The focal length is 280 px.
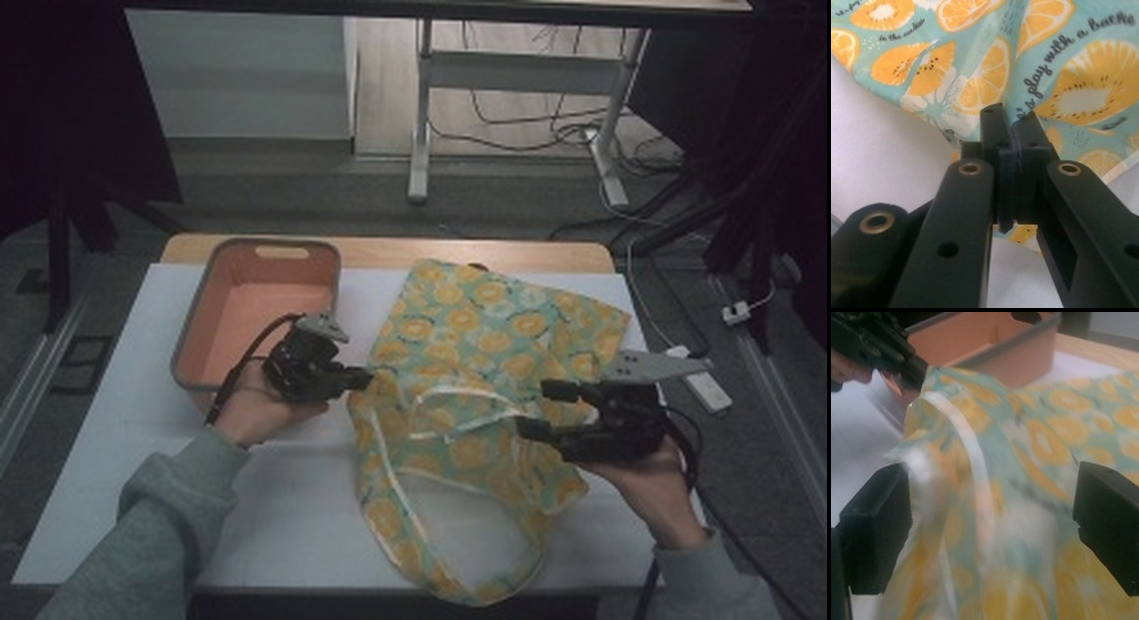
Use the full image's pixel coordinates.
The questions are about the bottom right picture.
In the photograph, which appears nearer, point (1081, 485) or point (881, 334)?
point (1081, 485)

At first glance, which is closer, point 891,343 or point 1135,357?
point 891,343

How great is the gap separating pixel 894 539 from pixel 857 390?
51.8 cm

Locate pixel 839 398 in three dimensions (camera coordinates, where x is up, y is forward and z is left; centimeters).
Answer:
(12.9, 51.3, 27.8)

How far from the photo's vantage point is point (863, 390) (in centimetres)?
51.7

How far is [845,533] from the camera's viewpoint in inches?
2.64

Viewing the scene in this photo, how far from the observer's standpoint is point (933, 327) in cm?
49.5

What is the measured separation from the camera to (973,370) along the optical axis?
0.363m

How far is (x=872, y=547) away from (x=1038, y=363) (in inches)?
16.58

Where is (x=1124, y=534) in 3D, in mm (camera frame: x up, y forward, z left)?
(-19, 78, -38)

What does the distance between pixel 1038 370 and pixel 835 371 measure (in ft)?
0.968

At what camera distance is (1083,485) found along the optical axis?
0.098m

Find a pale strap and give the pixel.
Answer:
(972, 460)

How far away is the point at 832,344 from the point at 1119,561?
26.8 cm

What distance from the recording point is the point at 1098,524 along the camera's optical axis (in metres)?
0.090

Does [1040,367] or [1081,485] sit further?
[1040,367]

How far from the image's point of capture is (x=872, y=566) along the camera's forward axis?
0.228 ft

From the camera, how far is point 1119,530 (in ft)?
0.265
